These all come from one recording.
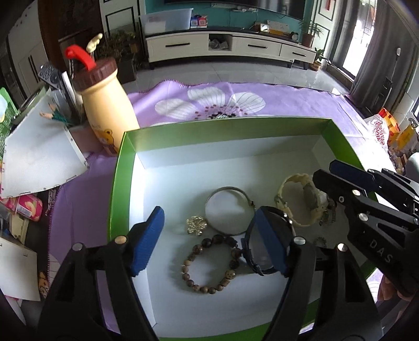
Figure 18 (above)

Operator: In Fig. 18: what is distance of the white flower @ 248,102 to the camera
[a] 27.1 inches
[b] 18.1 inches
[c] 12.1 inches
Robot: [c] 12.1 inches
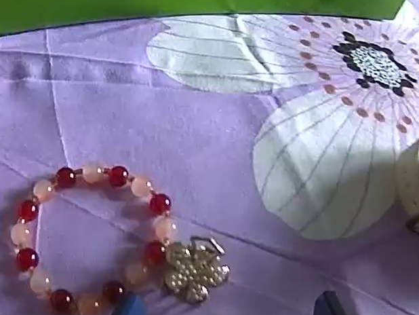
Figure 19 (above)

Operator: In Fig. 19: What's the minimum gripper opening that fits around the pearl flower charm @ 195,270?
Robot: 0.9 inches
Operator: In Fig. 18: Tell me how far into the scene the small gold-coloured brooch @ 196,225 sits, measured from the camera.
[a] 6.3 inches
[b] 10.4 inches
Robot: [a] 6.3 inches
